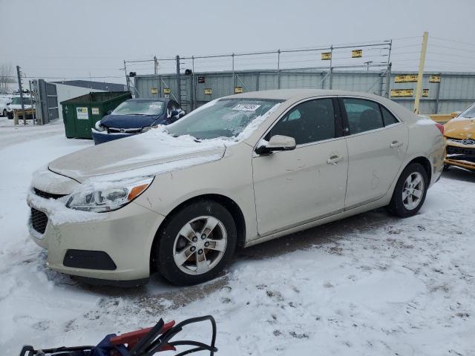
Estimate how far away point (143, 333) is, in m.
1.676
